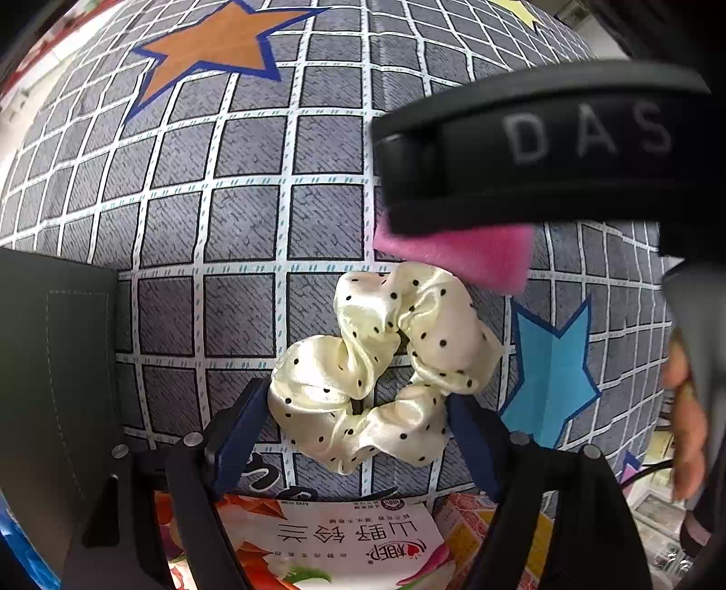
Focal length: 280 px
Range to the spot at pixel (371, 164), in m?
0.102 metres.
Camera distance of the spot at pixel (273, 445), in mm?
99 millimetres.
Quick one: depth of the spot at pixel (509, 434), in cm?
7.3 centimetres.
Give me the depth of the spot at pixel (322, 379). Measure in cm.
9.2 centimetres.
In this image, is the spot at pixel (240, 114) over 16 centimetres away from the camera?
Nope.
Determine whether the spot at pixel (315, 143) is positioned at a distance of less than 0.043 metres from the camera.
Nope.
